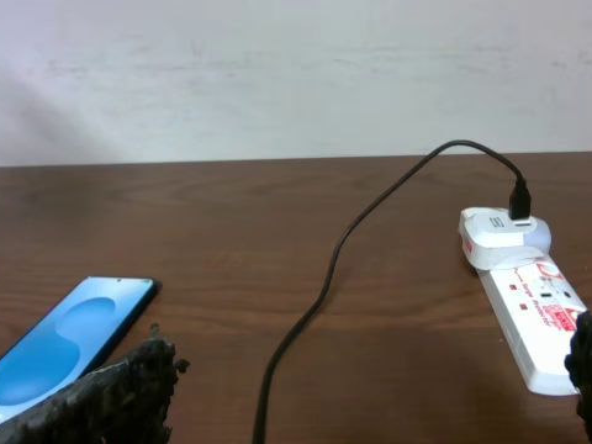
What lateral correction lines the TCP up with the phone at (x=68, y=344)? Give it in centimetres.
22.0 cm to the left
How far are you from the black plug at (x=521, y=195)? Measure from the fingertips. Give it in centimetres.
Approx. 27.6 cm
what's the forward distance to the phone at (x=68, y=344) from the fingertips along the tool axis
Give it in centimetres.
Approx. 16.1 cm
